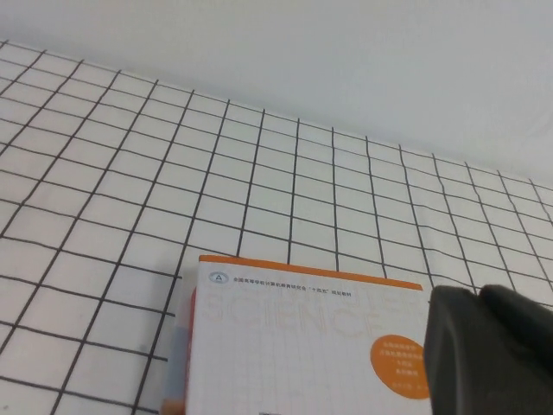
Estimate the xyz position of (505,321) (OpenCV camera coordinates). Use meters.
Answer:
(0.044, 0.020, 0.098)

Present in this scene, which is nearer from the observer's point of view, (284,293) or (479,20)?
(284,293)

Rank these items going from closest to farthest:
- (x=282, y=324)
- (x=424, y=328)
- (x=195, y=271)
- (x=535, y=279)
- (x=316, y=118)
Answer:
(x=282, y=324) → (x=424, y=328) → (x=195, y=271) → (x=535, y=279) → (x=316, y=118)

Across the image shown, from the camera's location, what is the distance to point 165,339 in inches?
15.34

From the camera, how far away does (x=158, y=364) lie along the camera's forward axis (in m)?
0.373

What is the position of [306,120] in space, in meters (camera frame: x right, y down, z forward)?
(0.047, -0.126, 0.703)

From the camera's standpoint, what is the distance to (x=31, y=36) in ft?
2.186

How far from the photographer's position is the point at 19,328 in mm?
370

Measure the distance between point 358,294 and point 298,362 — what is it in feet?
0.284

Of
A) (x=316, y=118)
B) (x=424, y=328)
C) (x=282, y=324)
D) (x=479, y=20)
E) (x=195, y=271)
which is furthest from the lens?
(x=316, y=118)

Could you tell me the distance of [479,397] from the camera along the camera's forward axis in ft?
0.242

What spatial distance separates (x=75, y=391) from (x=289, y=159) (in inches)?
14.24

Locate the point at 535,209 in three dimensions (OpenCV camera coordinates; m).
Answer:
(0.333, -0.006, 0.666)

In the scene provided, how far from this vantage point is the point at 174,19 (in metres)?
0.633

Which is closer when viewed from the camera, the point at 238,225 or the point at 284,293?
the point at 284,293

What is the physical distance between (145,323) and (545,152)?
587mm

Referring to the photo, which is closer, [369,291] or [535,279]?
[369,291]

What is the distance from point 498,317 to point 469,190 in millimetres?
603

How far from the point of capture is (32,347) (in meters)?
0.361

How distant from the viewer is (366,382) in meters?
0.349

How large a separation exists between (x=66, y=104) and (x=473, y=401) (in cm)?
60.1

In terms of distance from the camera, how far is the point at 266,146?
2.067ft

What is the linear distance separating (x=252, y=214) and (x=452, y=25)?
32.5 centimetres
